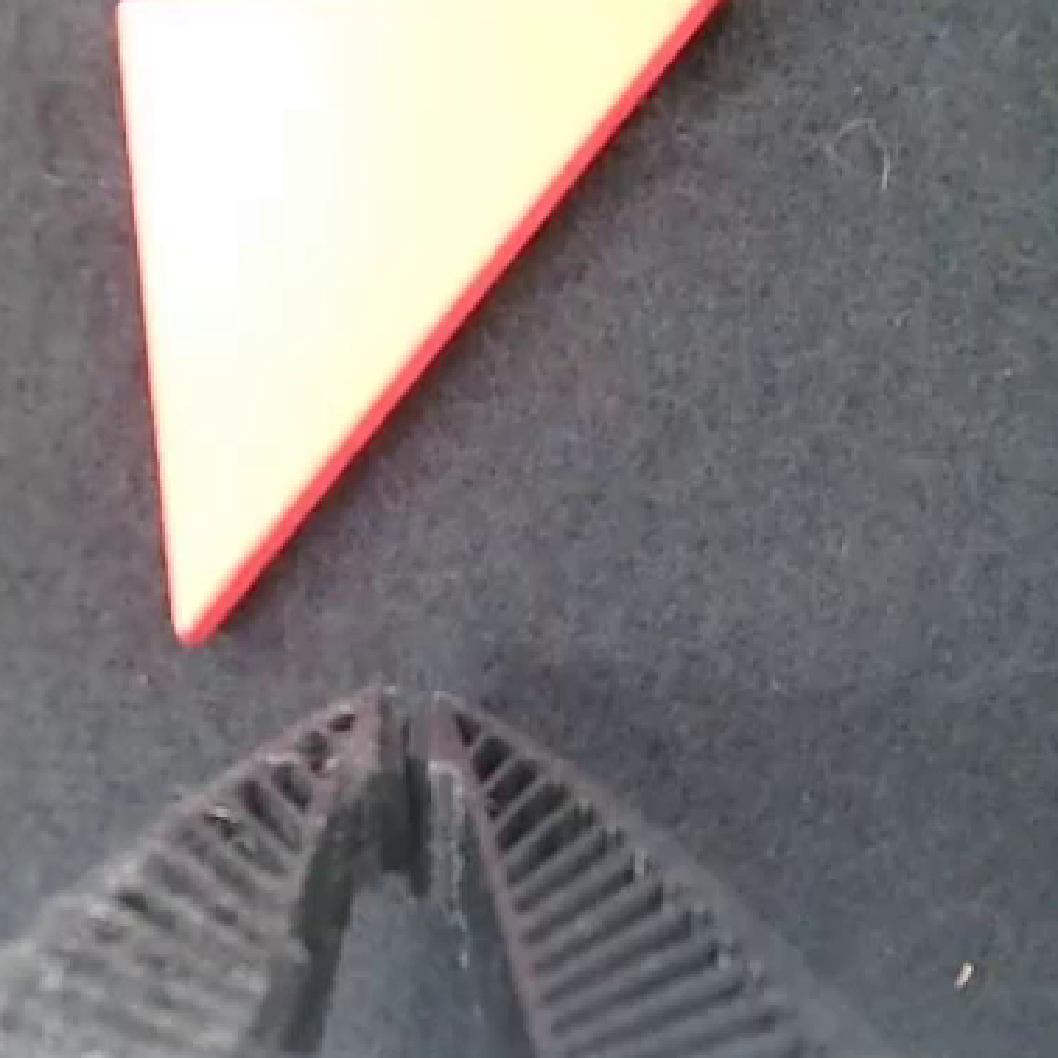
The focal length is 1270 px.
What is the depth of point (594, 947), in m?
0.093
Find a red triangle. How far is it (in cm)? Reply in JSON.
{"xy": [342, 222], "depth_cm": 13.2}
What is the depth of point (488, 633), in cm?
13.9
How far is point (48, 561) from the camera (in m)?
0.140
